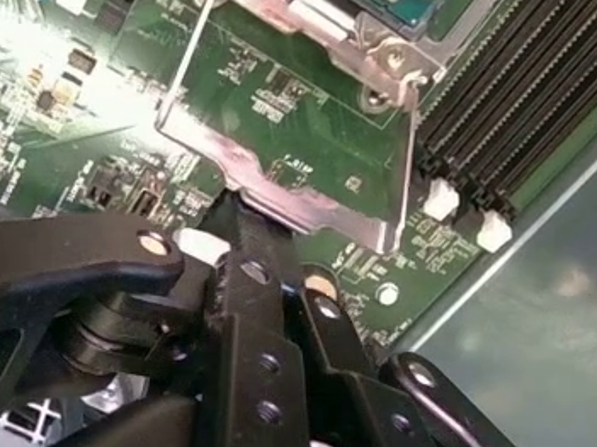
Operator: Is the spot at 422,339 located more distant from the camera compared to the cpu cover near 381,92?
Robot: Yes.
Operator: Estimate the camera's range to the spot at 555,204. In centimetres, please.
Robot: About 21.6 cm.
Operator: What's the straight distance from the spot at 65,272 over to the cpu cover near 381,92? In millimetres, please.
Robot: About 128 mm.
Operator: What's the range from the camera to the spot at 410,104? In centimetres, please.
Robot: About 20.0 cm.
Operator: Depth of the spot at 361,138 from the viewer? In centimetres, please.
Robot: About 20.6 cm.
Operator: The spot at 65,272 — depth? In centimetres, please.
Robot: About 9.2 cm.
